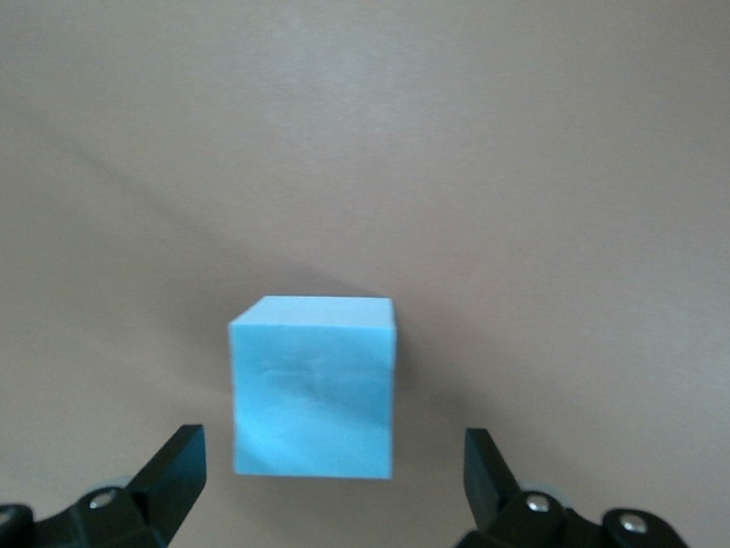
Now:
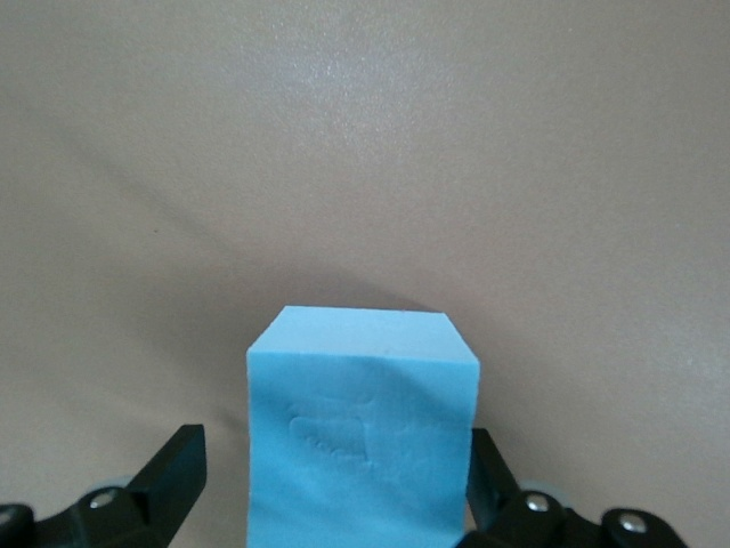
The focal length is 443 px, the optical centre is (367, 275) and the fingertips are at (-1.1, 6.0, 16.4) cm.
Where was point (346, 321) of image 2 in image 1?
[310, 305]
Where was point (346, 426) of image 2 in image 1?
[303, 376]
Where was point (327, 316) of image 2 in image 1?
[297, 303]
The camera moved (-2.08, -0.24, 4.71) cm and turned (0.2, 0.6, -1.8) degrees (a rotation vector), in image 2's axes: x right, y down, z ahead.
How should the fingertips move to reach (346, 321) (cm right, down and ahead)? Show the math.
Match in image 1: (310, 305)
Lens distortion: small
Without the rotation = (310, 305) rotated by (-0.2, -0.6, 1.8) degrees = (304, 305)
Shift in x = 304 - 346 = -42 px
Pixels from centre = 304 - 367 = -63 px
Depth = (focal length × move right - pixels from centre × move ahead) / shift = (443 × (-2.08) - (-63) × 4.71) / (-42) = (-921.44 - (-296.73)) / (-42) = -624.71 / (-42) = 14.9 cm
Right of the camera = (x - centre x) × depth / focal length = (346 - 367) × 14.9 / 443 = -0.7 cm
Down from the camera = (y - centre y) × depth / focal length = (321 - 275) × 14.9 / 443 = 1.5 cm
From the fingertips = (right, down, depth) - fingertips = (-0.7, 1.5, 14.9) - (-1.1, 6.0, 16.4) = (0.4, -4.5, -1.5) cm
Between the fingers? no
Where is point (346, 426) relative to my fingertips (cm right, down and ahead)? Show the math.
Match in image 1: (303, 376)
Lens distortion: small
Without the rotation = (303, 376) rotated by (-0.2, -0.6, 1.8) degrees = (295, 376)
Shift in x = 295 - 346 = -51 px
Pixels from centre = 295 - 367 = -72 px
Depth = (focal length × move right - pixels from centre × move ahead) / shift = (443 × (-2.08) - (-72) × 4.71) / (-51) = (-921.44 - (-339.12)) / (-51) = -582.32 / (-51) = 11.4 cm
Right of the camera = (x - centre x) × depth / focal length = (346 - 367) × 11.4 / 443 = -0.5 cm
Down from the camera = (y - centre y) × depth / focal length = (426 - 275) × 11.4 / 443 = 3.9 cm
From the fingertips = (right, down, depth) - fingertips = (-0.5, 3.9, 11.4) - (-1.1, 6.0, 16.4) = (0.6, -2.1, -5.0) cm
Between the fingers? no
